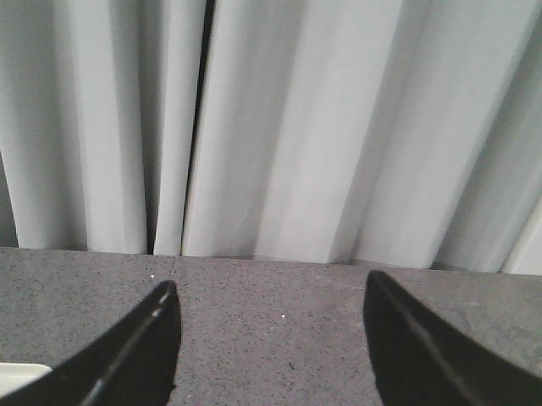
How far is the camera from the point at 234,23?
0.483 metres

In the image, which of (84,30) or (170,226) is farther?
(170,226)

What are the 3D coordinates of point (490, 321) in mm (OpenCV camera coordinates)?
(324, 188, 613)

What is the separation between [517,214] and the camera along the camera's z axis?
0.653 meters

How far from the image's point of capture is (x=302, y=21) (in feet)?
1.723

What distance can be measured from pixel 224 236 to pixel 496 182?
434 mm

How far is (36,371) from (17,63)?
0.354m

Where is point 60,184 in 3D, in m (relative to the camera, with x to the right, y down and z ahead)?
(-0.304, -0.012, 0.615)

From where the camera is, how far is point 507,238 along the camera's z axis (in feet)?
2.223

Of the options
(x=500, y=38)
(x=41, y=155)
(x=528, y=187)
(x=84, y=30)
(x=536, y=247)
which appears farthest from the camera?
(x=536, y=247)

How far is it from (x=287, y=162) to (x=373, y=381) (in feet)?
1.028

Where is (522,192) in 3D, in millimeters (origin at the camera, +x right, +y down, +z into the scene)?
(386, -1, 640)

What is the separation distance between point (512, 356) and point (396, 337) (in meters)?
0.590

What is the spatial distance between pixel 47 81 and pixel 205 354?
396mm

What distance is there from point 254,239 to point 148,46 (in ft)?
1.138

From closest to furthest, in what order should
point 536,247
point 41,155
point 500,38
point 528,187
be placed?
point 500,38 < point 41,155 < point 528,187 < point 536,247

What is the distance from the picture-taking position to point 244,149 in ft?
1.933

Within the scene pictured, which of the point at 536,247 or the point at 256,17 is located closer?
the point at 256,17

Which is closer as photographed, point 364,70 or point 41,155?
point 364,70

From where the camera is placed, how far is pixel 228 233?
0.664 metres

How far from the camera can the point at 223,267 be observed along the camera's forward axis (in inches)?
25.26

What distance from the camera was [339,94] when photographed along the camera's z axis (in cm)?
55.4

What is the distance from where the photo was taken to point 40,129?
0.558 m
